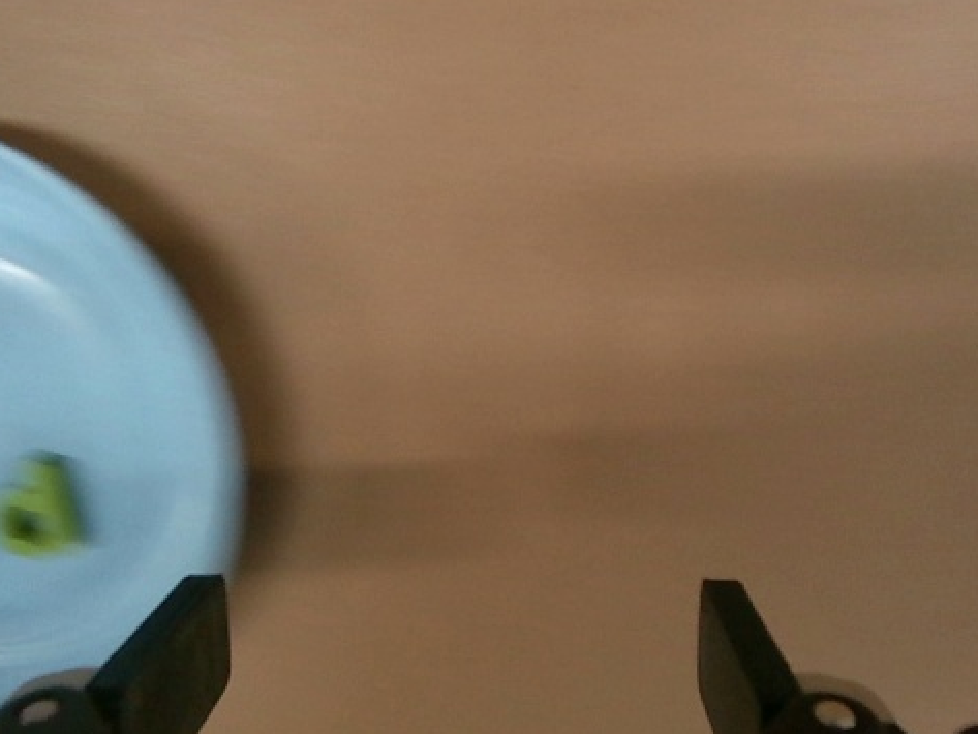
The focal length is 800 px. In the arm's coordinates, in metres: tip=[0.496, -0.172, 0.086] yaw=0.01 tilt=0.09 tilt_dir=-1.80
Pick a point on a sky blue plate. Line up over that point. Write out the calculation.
Sky blue plate: at (44, 451)
Spot straight below the gripper: (487, 464)
Gap right in the picture ≈ -0.141 m
Gap up in the picture ≈ 0.006 m
Picture right, in the arm's axes = (cos(yaw), sin(yaw)) = (cos(0.01), sin(0.01)) = (1.000, 0.010)
Picture up, in the arm's axes = (-sin(yaw), cos(yaw)) = (-0.010, 1.000)
Move = gap right × picture right + gap up × picture up = -0.141 × (1.000, 0.010) + 0.006 × (-0.010, 1.000) = (-0.141, 0.005) m
Goal = tip + move = (0.496, -0.172) + (-0.141, 0.005) = (0.355, -0.167) m
Distance to move = √((-0.141)² + 0.005²) = 0.141 m
Lined up before the move (within 0.02 m)? 0.141 ≥ 0.02, so no
